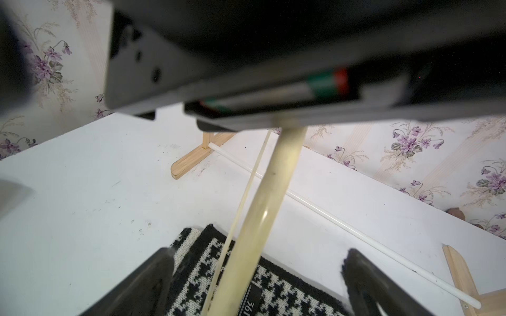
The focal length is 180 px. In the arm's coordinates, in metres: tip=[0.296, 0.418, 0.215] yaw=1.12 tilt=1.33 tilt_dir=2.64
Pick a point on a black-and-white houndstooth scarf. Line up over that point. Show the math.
Black-and-white houndstooth scarf: at (288, 296)
Going straight down, the gripper lands at: (255, 258)
Error right in the picture: about 0.086 m
Error up in the picture: about 0.031 m, after correcting for the viewing angle (in raw pixels, the point is below the landing spot)
Picture right, in the arm's axes = (cos(yaw), sin(yaw)) = (cos(1.12), sin(1.12)) = (0.436, 0.900)
Picture up, in the arm's axes = (-sin(yaw), cos(yaw)) = (-0.900, 0.436)
Move = error right * picture right + error up * picture up = 0.086 * (0.436, 0.900) + 0.031 * (-0.900, 0.436) = (0.010, 0.091) m
Target = tip + move = (0.296, 0.418) + (0.010, 0.091) = (0.306, 0.509) m
Distance to move = sqrt(0.010^2 + 0.091^2) = 0.092 m
Already lined up (within 0.02 m)? 0.092 >= 0.02, so no
